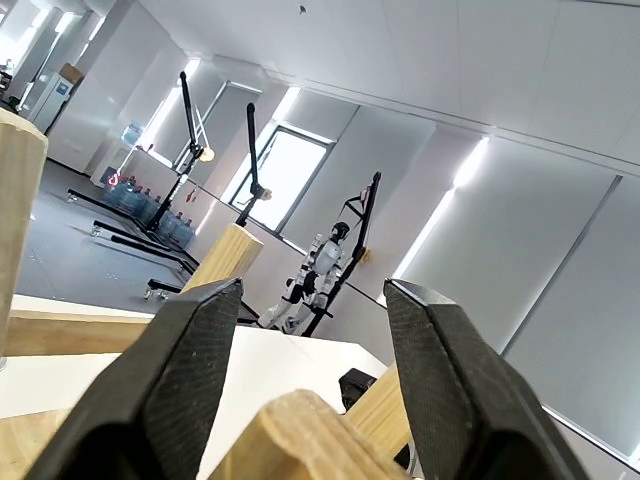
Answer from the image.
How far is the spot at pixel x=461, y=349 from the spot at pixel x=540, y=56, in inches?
About 94.3 inches
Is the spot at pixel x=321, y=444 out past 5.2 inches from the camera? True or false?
False
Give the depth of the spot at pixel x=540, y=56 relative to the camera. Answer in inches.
About 68.1 inches
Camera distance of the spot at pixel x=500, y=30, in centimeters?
About 174.6 centimeters
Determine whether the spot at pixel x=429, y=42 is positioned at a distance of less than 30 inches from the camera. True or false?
False
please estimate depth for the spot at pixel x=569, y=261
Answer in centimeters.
About 218.2 centimeters
